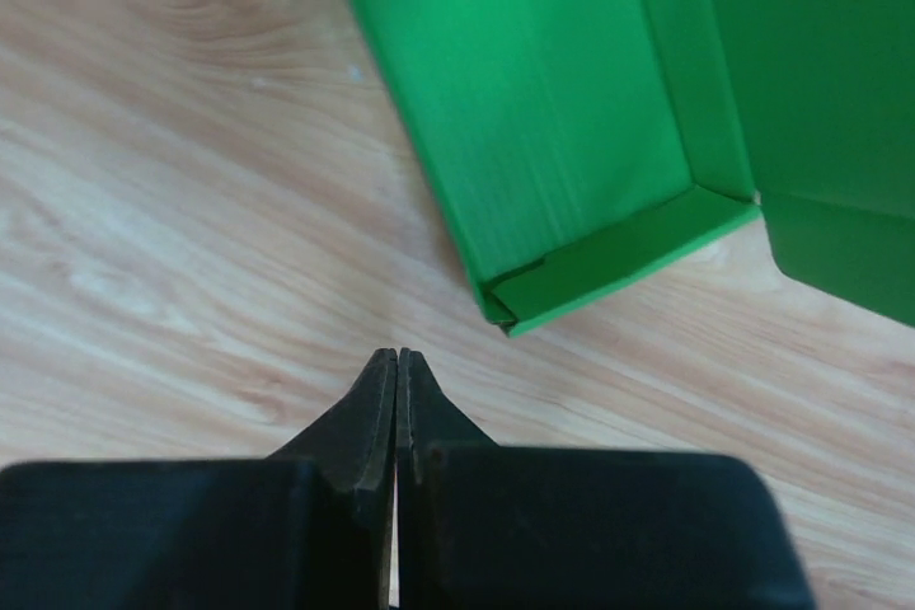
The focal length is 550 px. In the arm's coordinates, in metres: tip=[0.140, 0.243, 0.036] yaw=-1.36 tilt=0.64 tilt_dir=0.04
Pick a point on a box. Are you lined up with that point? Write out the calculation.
Box: pixel (624, 123)
Going straight down, the gripper lands at: (368, 340)
Gap right in the picture ≈ 0.079 m
Gap up in the picture ≈ 0.066 m
Picture right, in the arm's axes = (cos(yaw), sin(yaw)) = (cos(-1.36), sin(-1.36)) = (0.209, -0.978)
Picture up, in the arm's axes = (-sin(yaw), cos(yaw)) = (0.978, 0.209)
Move = gap right * picture right + gap up * picture up = 0.079 * (0.209, -0.978) + 0.066 * (0.978, 0.209) = (0.081, -0.063) m
Target = tip + move = (0.140, 0.243) + (0.081, -0.063) = (0.221, 0.180) m
Length of the move = sqrt(0.081^2 + (-0.063)^2) = 0.103 m
Lined up (within 0.02 m)? 0.103 >= 0.02, so no
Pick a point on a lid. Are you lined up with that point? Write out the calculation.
Lid: pixel (834, 60)
Going straight down, the gripper lands at: (368, 340)
Gap right in the picture ≈ 0.095 m
Gap up in the picture ≈ 0.075 m
Picture right, in the arm's axes = (cos(yaw), sin(yaw)) = (cos(-1.36), sin(-1.36)) = (0.209, -0.978)
Picture up, in the arm's axes = (-sin(yaw), cos(yaw)) = (0.978, 0.209)
Move = gap right * picture right + gap up * picture up = 0.095 * (0.209, -0.978) + 0.075 * (0.978, 0.209) = (0.093, -0.077) m
Target = tip + move = (0.140, 0.243) + (0.093, -0.077) = (0.233, 0.166) m
Length of the move = sqrt(0.093^2 + (-0.077)^2) = 0.121 m
Lined up (within 0.02 m)? 0.121 >= 0.02, so no
